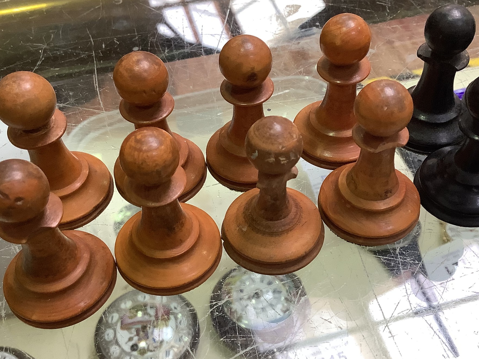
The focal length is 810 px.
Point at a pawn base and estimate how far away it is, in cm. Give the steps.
Location: (73, 287)
Edges: (14, 312), (114, 263)
Apparent size = sqrt((114 - 14)^2 + (312 - 263)^2) = 111 px
Actual size ≈ 3.2 cm
Depth = focal length * actual size / apparent size = 810 * 3.2 / 111 = 23.4 cm
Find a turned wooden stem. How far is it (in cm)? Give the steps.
Location: (49, 255)
Edges: (22, 257), (77, 252)
Apparent size = sqrt((77 - 22)^2 + (257 - 252)^2) = 55 px
Actual size ≈ 1.5 cm
Depth = focal length * actual size / apparent size = 810 * 1.5 / 55 = 22.1 cm
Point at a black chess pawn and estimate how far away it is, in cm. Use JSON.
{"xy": [473, 161], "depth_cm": 24.2}
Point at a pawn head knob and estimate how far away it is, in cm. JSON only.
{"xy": [14, 191], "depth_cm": 19.5}
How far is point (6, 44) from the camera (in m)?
0.330
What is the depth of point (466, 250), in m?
0.253
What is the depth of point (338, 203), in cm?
24.5
